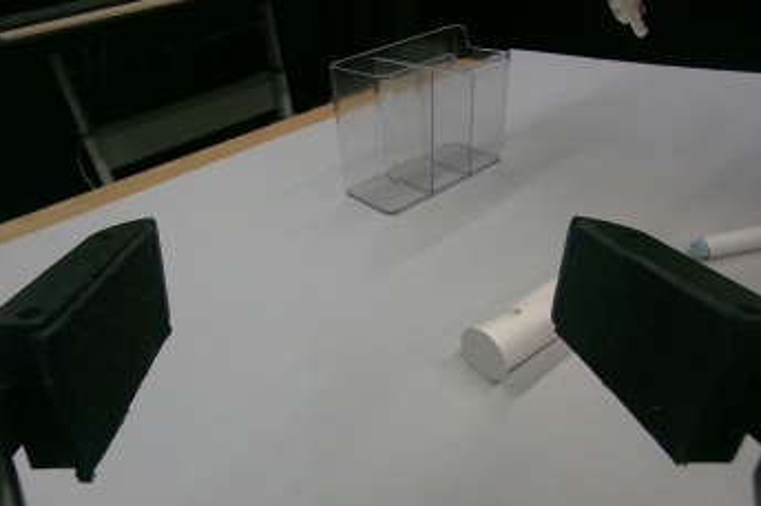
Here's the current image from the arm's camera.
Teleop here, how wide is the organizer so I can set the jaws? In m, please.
around 0.133 meters
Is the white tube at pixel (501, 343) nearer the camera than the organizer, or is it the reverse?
the white tube
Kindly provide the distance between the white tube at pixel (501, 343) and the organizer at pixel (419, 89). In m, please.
around 0.185 meters
